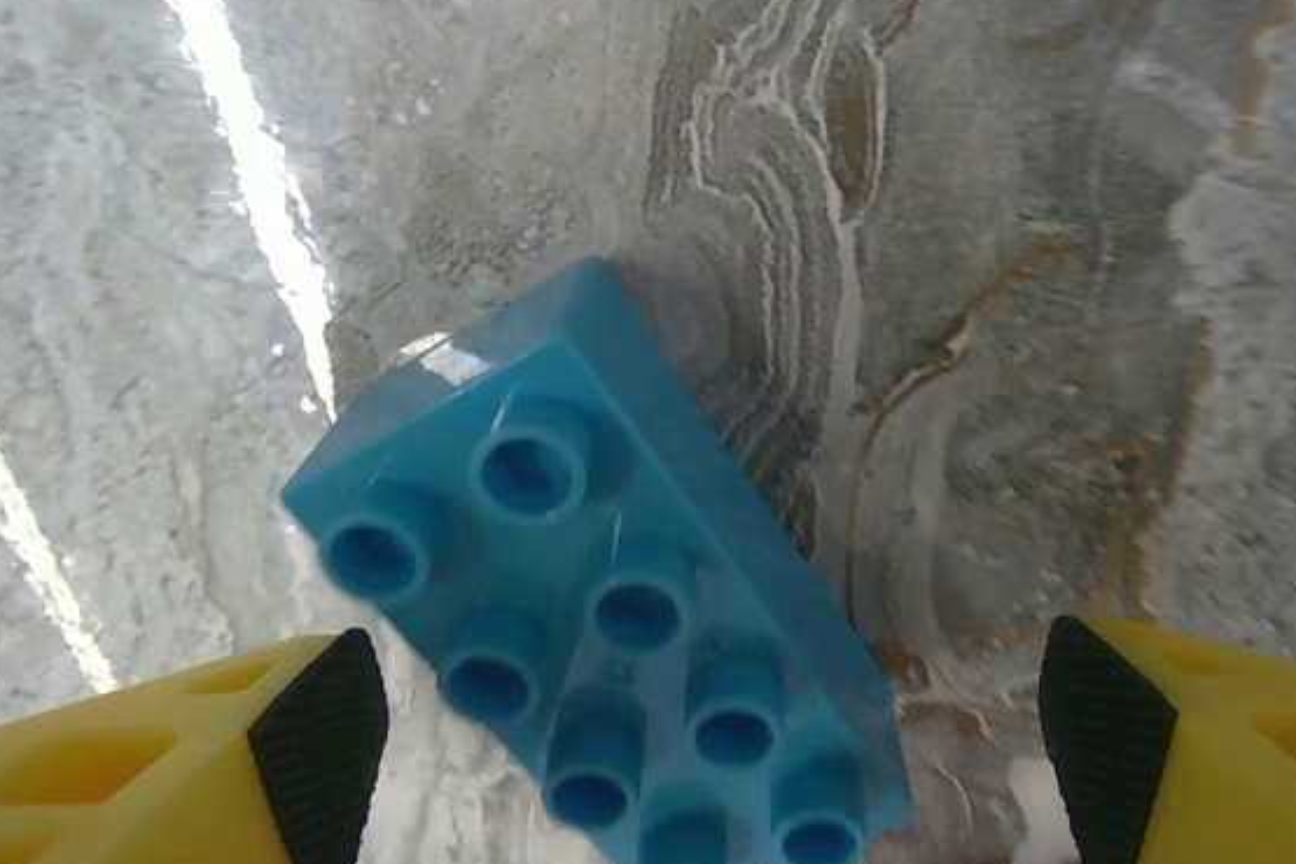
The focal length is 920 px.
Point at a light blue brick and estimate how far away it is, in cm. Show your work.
Location: (615, 624)
Edge pixels: (477, 718), (771, 516)
Apparent size = sqrt((771 - 477)^2 + (718 - 516)^2) = 357 px
Physical size: about 3.4 cm
Distance from the camera = focal length * physical size / apparent size = 920 * 3.4 / 357 = 8.8 cm
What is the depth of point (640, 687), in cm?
8.6
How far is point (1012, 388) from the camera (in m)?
0.094
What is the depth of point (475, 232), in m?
0.090
